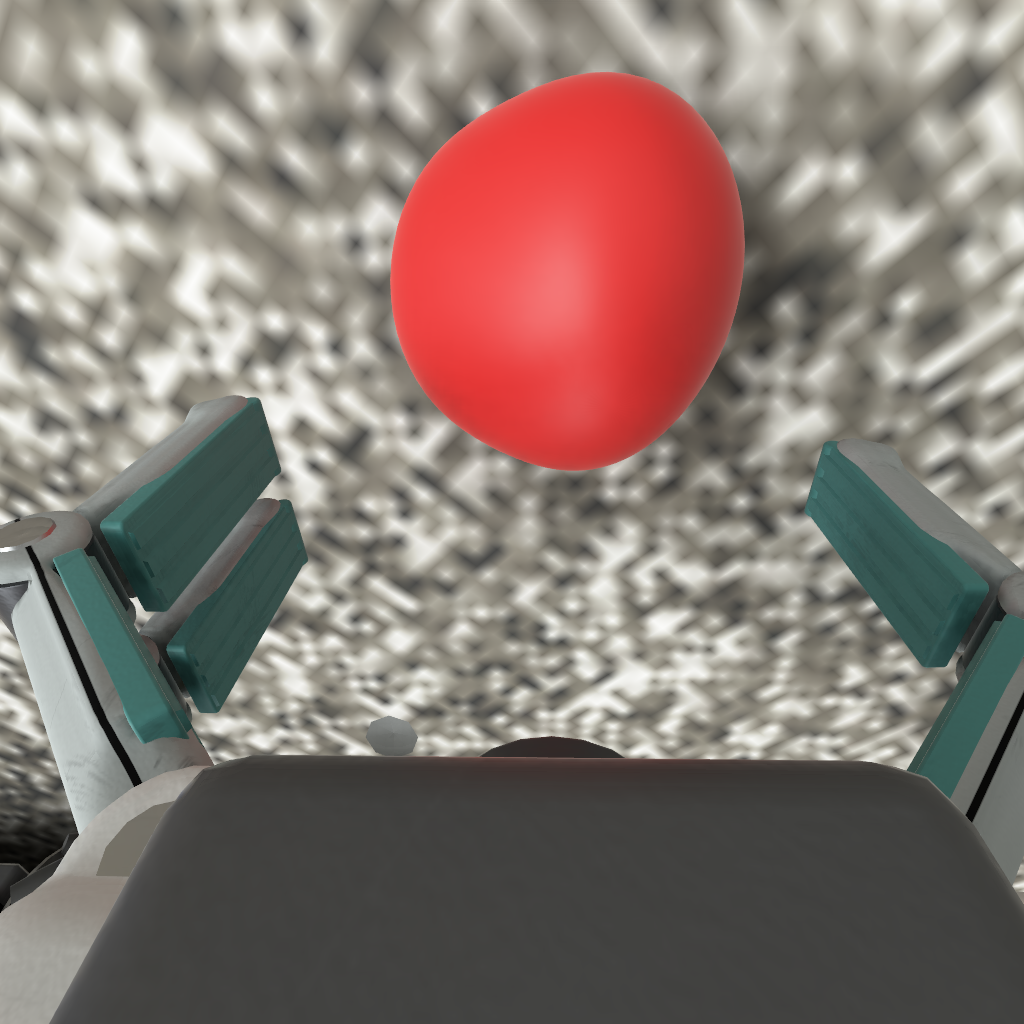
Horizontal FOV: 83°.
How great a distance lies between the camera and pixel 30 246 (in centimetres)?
16.7

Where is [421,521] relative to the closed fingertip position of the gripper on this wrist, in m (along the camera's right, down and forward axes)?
(-0.041, 0.011, 0.084)

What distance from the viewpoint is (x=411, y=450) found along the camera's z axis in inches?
7.86

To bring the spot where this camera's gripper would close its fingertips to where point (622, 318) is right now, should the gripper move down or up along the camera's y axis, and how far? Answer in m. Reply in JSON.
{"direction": "up", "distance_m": 0.025}

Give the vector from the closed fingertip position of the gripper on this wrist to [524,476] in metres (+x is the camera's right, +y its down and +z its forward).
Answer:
(-0.003, -0.005, 0.071)

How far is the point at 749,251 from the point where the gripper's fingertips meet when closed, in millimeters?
92

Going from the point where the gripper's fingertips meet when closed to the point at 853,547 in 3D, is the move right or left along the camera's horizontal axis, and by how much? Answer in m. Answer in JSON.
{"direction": "right", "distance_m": 0.060}

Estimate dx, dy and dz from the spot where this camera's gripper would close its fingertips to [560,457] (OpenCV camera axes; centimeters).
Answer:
(0.3, -0.4, -1.2)

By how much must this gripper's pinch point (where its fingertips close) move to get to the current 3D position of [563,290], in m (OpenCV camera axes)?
(0.001, -0.029, -0.037)

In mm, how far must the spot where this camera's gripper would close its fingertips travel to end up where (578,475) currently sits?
72

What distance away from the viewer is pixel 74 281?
0.172 metres

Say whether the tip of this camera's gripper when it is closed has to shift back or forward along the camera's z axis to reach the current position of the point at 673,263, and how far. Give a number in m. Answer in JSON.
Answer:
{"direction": "back", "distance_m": 0.038}

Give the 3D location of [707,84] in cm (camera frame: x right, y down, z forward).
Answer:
(4.7, -10.4, 13.9)

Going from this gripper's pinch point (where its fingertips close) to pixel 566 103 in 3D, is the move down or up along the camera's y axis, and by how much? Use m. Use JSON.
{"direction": "up", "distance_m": 0.060}

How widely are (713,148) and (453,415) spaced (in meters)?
0.071

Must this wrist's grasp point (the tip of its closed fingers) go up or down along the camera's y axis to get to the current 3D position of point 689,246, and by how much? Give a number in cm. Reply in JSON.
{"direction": "up", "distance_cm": 3.6}

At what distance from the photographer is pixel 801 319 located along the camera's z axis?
16.9 centimetres

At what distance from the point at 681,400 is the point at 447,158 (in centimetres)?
6.5

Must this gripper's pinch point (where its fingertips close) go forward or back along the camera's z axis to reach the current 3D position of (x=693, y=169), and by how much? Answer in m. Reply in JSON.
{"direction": "back", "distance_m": 0.039}

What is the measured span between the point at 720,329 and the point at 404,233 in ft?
0.217
